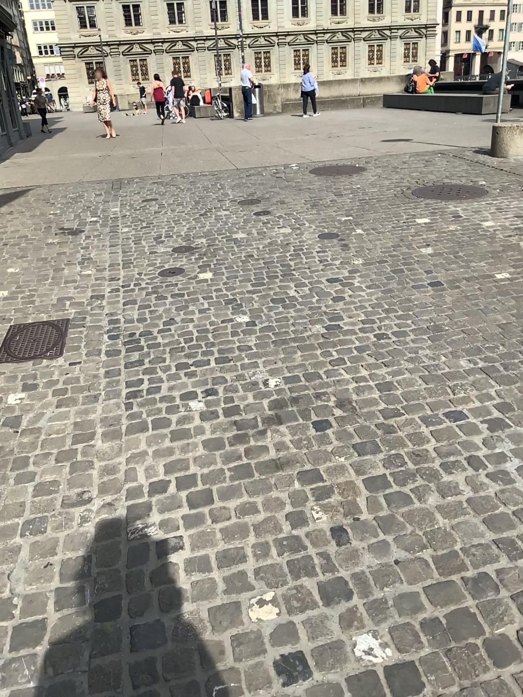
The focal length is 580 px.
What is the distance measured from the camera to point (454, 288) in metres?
3.70

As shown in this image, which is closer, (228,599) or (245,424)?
(228,599)

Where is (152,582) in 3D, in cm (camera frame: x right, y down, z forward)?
(-34, 76, 182)

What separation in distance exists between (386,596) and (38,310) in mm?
2937

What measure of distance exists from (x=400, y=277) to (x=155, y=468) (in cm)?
230

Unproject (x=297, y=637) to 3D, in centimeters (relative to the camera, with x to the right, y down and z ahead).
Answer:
(10, 82, 161)

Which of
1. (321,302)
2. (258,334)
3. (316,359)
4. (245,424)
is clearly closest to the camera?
(245,424)

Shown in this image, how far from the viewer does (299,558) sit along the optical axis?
6.11ft

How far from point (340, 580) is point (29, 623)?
93 centimetres

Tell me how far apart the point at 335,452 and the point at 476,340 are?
1.20 m

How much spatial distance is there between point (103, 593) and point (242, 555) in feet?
1.46

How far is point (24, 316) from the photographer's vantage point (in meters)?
3.72

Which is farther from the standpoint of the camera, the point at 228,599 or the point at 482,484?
the point at 482,484

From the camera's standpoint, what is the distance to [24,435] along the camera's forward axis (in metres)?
2.55

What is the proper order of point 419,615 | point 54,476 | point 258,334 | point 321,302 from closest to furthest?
point 419,615 → point 54,476 → point 258,334 → point 321,302

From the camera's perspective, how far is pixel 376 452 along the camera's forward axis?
2314mm

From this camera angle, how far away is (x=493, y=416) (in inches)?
96.7

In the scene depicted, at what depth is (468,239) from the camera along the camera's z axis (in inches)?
179

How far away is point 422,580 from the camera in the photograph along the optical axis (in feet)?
5.74

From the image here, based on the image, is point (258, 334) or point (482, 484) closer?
point (482, 484)

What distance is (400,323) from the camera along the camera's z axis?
130 inches

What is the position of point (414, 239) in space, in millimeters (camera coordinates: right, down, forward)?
(1224, -807, 4617)

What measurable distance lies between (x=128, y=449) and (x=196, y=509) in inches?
19.3
